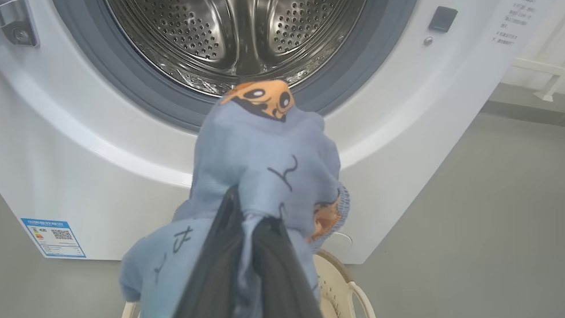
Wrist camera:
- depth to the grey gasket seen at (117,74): 24.4 centimetres
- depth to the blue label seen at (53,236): 38.0 centimetres
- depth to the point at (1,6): 17.3 centimetres
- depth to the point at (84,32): 21.2 centimetres
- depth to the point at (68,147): 27.5 centimetres
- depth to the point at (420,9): 25.4 centimetres
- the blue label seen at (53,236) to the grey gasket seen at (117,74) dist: 29.5 centimetres
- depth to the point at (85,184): 31.6 centimetres
